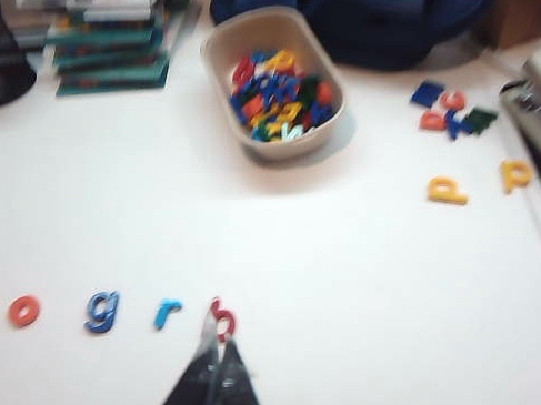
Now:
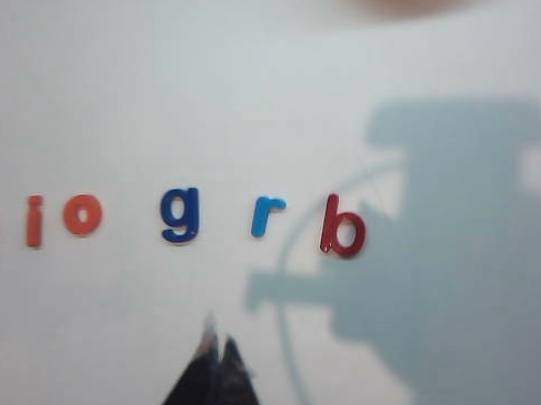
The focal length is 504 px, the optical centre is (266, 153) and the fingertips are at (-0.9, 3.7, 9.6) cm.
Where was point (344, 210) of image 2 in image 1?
[223, 308]
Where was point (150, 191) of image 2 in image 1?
[80, 295]
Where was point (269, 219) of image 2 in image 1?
[168, 316]
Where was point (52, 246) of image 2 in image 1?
out of view
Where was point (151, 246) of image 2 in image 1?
[77, 335]
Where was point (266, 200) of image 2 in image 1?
[167, 302]
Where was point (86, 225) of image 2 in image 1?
[25, 319]
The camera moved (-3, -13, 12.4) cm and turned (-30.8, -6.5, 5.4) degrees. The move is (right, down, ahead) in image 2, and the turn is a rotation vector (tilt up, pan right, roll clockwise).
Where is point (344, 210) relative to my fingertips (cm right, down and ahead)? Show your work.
Same point in image 1: (223, 308)
Lens distortion: small
With the camera's turn undone = (223, 308) rotated by (30.8, 6.5, -5.4) degrees = (283, 31)
Parallax in y = 31 - 210 = -179 px
Pixels from centre = 31 - 153 = -122 px
Depth = (focal length * move down - pixels from centre * move ahead) / parallax = (504 * (-13) - (-122) * 12.4) / (-179) = (-6552 - (-1512.8)) / (-179) = -5039.2 / (-179) = 28.2 cm
Right of the camera = (x - centre x) * depth / focal length = (344 - 266) * 28.2 / 504 = 4.4 cm
Down from the camera = (y - centre y) * depth / focal length = (210 - 153) * 28.2 / 504 = 3.2 cm
Offset = (right, down, depth) - fingertips = (4.4, 3.2, 28.2) - (-0.9, 3.7, 9.6) = (5.3, -0.5, 18.6) cm
If I closed now, would that point be between the fingertips? no
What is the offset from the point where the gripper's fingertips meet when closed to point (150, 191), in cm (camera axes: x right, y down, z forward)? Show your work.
Same point in image 1: (80, 295)
Lens distortion: small
With the camera's turn undone = (80, 295) rotated by (30.8, 6.5, -5.4) degrees = (146, 31)
Parallax in y = 31 - 191 = -160 px
Pixels from centre = 31 - 153 = -122 px
Depth = (focal length * move down - pixels from centre * move ahead) / parallax = (504 * (-13) - (-122) * 12.4) / (-160) = (-6552 - (-1512.8)) / (-160) = -5039.2 / (-160) = 31.5 cm
Right of the camera = (x - centre x) * depth / focal length = (150 - 266) * 31.5 / 504 = -7.2 cm
Down from the camera = (y - centre y) * depth / focal length = (191 - 153) * 31.5 / 504 = 2.4 cm
Offset = (right, down, depth) - fingertips = (-7.2, 2.4, 31.5) - (-0.9, 3.7, 9.6) = (-6.3, -1.3, 21.9) cm
If I closed now, would that point be between the fingertips? no
